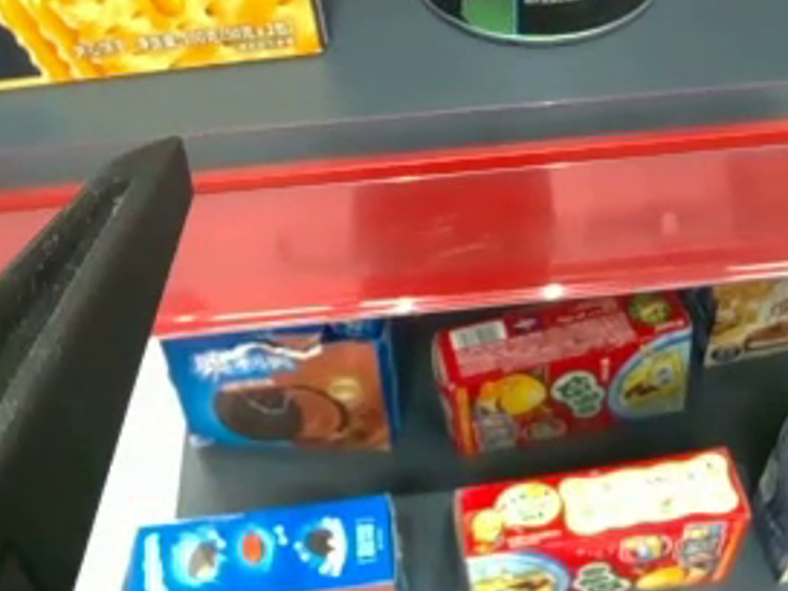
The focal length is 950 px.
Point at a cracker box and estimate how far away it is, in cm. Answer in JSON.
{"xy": [606, 531], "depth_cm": 46.6}
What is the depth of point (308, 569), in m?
0.457
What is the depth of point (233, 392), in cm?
54.5
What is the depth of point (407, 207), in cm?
22.1
